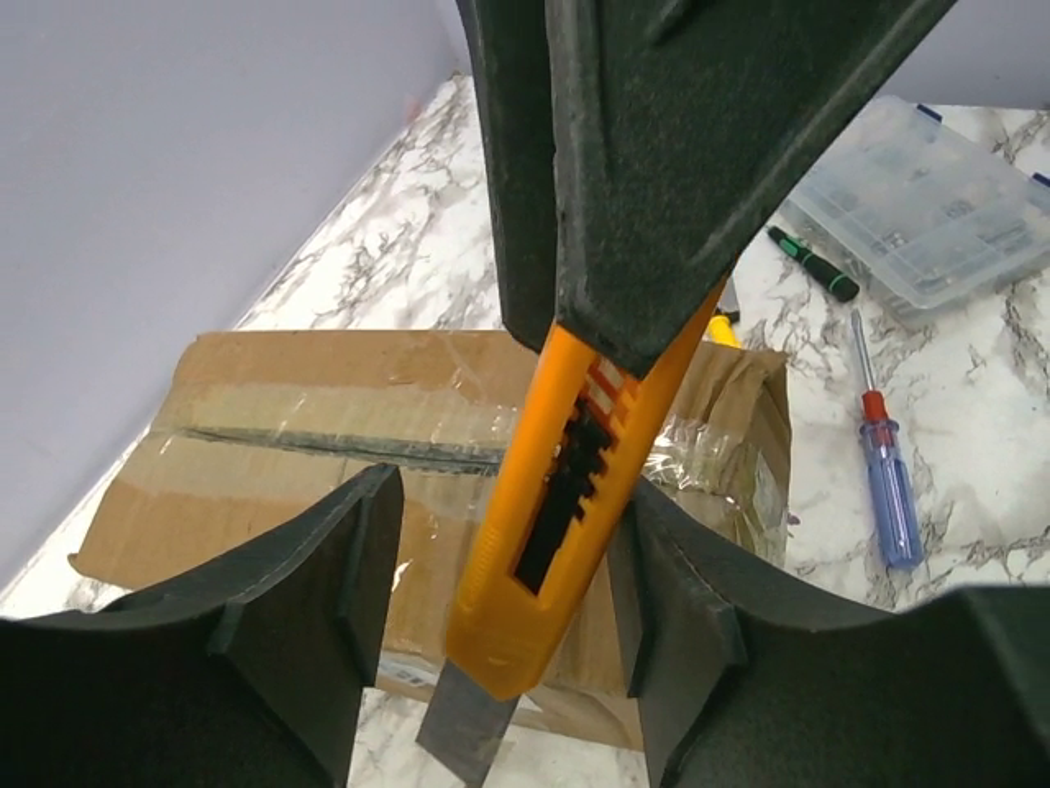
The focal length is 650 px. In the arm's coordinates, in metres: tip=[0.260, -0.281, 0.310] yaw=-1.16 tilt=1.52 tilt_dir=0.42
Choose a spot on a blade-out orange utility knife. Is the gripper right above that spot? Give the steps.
Blade-out orange utility knife: at (593, 419)
Going straight down, the gripper lands at: (575, 610)
Offset right in the picture: about 0.028 m
Offset up in the picture: about -0.012 m (measured in the arm's xy plane; from this camera angle, the point appears above the landing spot)
Picture right, in the arm's axes = (cos(yaw), sin(yaw)) = (cos(-1.16), sin(-1.16)) = (0.399, -0.917)
Picture up, in the arm's axes = (-sin(yaw), cos(yaw)) = (0.917, 0.399)
Move = offset right * picture right + offset up * picture up = 0.028 * (0.399, -0.917) + (-0.012) * (0.917, 0.399) = (0.000, -0.030) m
Target = tip + move = (0.260, -0.281) + (0.000, -0.030) = (0.260, -0.311) m
Length of the move = sqrt(0.000^2 + (-0.030)^2) = 0.030 m
Lined up (within 0.02 m)? 0.030 >= 0.02, so no
